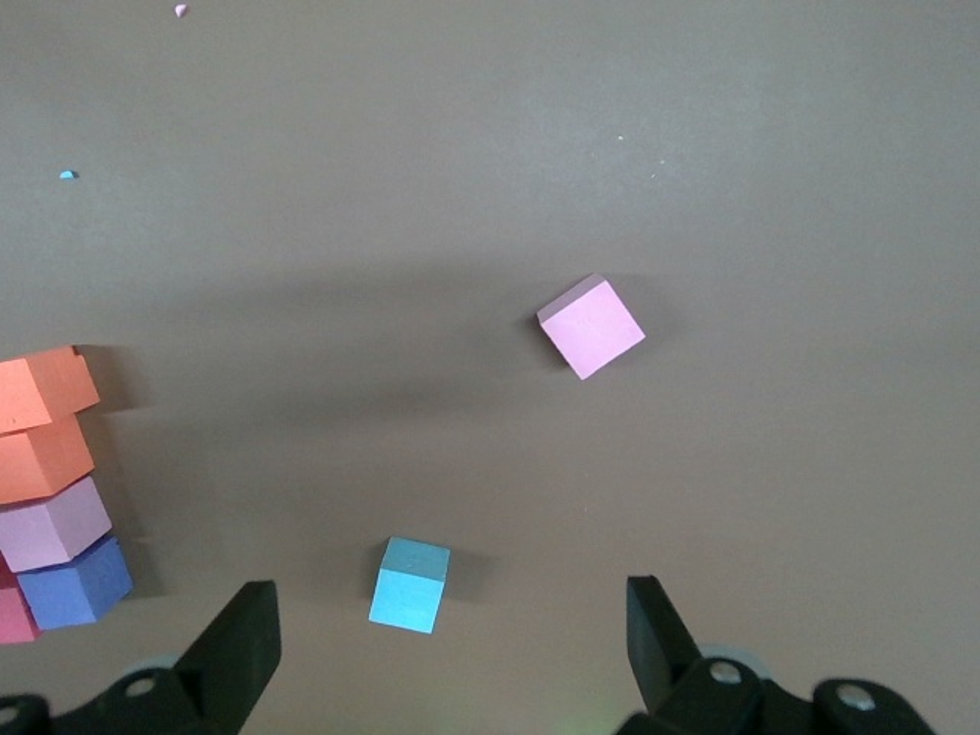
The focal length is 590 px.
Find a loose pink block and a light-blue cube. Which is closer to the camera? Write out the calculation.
Loose pink block: pixel (591, 326), depth: about 47.8 cm
Light-blue cube: pixel (411, 584), depth: about 54.7 cm
Comparison: 47.8 < 54.7
Answer: loose pink block
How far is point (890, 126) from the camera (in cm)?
48.9
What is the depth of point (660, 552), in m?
0.59
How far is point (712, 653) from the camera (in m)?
0.62
